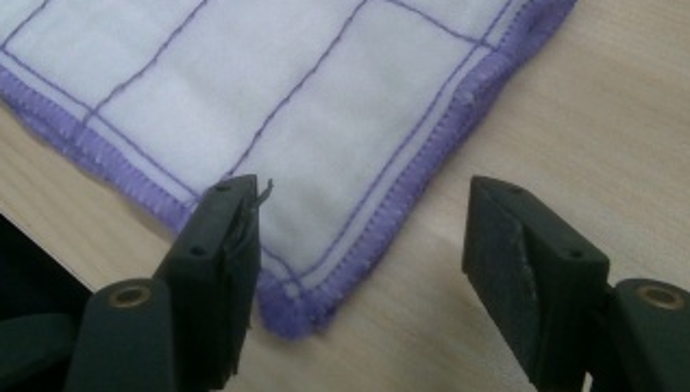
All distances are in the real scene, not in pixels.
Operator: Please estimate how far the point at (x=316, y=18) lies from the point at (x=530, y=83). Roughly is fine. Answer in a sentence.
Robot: The point at (x=316, y=18) and the point at (x=530, y=83) sit about 7 centimeters from each other.
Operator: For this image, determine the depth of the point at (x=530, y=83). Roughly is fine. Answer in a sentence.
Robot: The point at (x=530, y=83) sits 14 centimeters from the camera.
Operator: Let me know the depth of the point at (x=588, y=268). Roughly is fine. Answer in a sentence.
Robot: The distance between the lens and the point at (x=588, y=268) is 7 centimeters.
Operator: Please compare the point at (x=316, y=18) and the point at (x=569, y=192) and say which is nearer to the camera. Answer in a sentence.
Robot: Depth-wise, of the point at (x=316, y=18) and the point at (x=569, y=192), the nearer is the point at (x=569, y=192).
